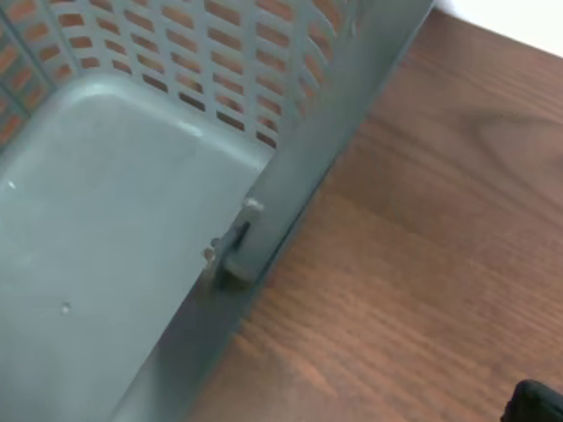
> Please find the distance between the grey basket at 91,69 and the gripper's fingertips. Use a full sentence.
Right now, the grey basket at 91,69 is 0.416 meters from the gripper tips.
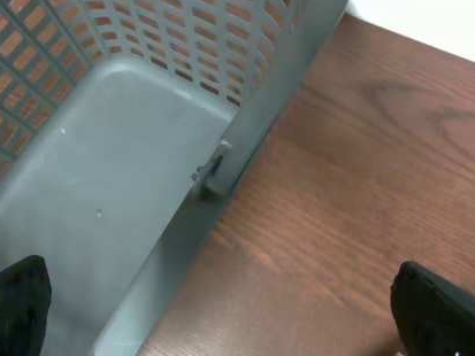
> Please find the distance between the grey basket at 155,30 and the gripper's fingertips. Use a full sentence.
Right now, the grey basket at 155,30 is 0.339 meters from the gripper tips.
